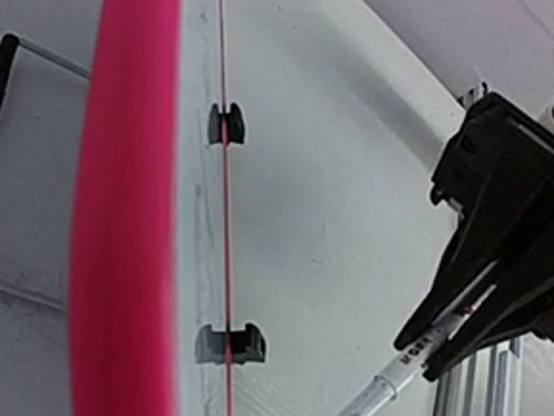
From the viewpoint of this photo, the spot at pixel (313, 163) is 51.6 cm away.
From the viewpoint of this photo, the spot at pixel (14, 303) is 29.5 cm away.
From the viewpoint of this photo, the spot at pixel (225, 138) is 45.5 cm away.
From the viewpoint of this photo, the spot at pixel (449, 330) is 21.9 cm away.
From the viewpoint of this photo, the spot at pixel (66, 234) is 33.3 cm away.
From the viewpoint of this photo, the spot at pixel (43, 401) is 28.2 cm away.
